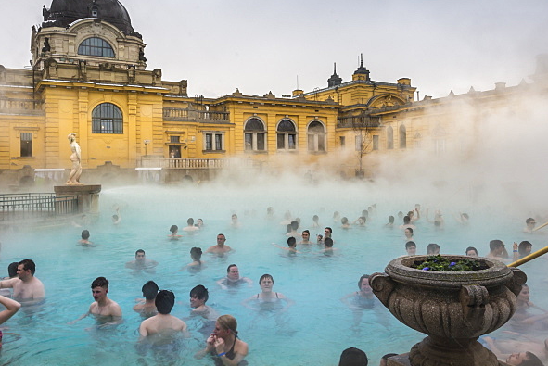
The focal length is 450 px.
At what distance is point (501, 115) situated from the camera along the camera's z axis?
1009 inches

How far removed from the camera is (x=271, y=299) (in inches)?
341

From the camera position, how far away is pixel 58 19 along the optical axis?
40051 millimetres

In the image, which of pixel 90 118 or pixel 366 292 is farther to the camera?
pixel 90 118

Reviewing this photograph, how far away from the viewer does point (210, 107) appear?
39143 millimetres

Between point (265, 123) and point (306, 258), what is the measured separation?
28.9 m

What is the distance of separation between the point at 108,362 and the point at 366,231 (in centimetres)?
1213

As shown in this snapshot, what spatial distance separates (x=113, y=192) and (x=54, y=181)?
476 centimetres

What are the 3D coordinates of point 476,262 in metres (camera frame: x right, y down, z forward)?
(1.37, 0.55, 3.09)

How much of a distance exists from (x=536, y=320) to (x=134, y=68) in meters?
35.0

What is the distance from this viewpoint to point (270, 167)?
37555 mm

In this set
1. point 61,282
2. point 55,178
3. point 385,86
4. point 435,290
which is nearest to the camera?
point 435,290

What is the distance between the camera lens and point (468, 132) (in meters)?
28.7

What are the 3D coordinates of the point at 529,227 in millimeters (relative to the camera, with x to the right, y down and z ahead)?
(7970, 1406, 14260)

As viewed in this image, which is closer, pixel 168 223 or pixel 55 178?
pixel 168 223

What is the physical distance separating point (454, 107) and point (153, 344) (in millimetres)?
29253

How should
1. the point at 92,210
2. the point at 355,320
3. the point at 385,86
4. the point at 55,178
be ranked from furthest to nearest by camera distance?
1. the point at 385,86
2. the point at 55,178
3. the point at 92,210
4. the point at 355,320

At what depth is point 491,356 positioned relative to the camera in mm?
2853

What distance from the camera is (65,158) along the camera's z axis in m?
31.9

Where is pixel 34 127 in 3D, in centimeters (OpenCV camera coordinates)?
(-1695, -391, 3182)

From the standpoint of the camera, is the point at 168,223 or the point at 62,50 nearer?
the point at 168,223

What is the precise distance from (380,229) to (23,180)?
84.4ft

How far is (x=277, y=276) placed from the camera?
11.2 metres
